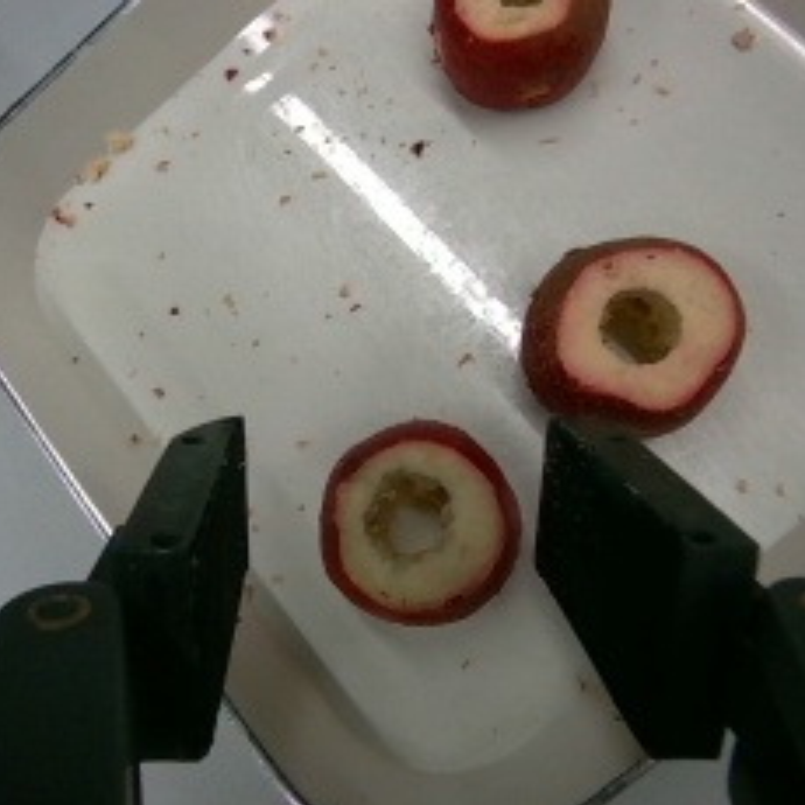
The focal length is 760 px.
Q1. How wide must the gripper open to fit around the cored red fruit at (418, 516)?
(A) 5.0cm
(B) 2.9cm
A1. B

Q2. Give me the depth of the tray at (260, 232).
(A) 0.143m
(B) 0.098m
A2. A

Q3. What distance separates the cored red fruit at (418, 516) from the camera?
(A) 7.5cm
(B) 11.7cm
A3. B

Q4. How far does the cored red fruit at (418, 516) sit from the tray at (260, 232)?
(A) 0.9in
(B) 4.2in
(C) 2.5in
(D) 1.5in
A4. C

